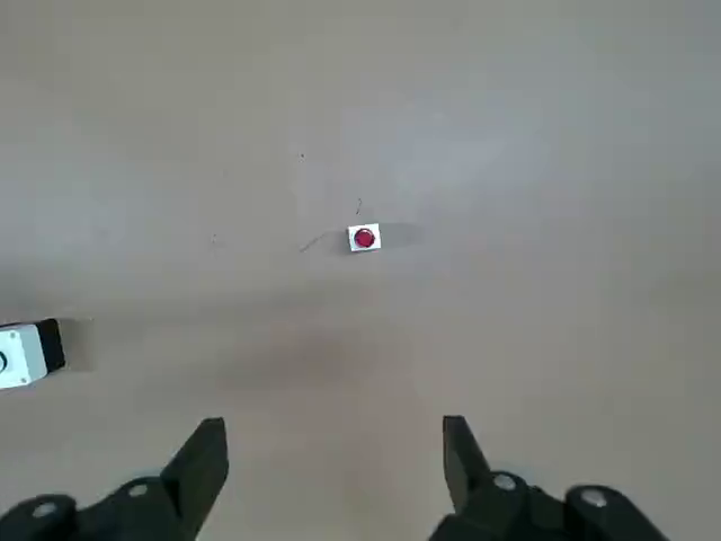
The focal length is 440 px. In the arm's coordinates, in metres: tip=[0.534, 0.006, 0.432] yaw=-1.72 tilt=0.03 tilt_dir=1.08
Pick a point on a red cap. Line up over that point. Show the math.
Red cap: at (364, 237)
Spot straight below the gripper: (364, 279)
Offset right in the image ≈ 0.002 m
Offset up in the image ≈ 0.057 m
Image right, in the arm's axes = (cos(yaw), sin(yaw)) = (cos(-1.72), sin(-1.72)) = (-0.149, -0.989)
Image up, in the arm's axes = (-sin(yaw), cos(yaw)) = (0.989, -0.149)
Move = offset right × image right + offset up × image up = 0.002 × (-0.149, -0.989) + 0.057 × (0.989, -0.149) = (0.056, -0.010) m
Target = tip + move = (0.534, 0.006) + (0.056, -0.010) = (0.590, -0.004) m
Length of the move = √(0.056² + (-0.010)²) = 0.057 m
Lined up already (within 0.02 m)? 0.057 ≥ 0.02, so no
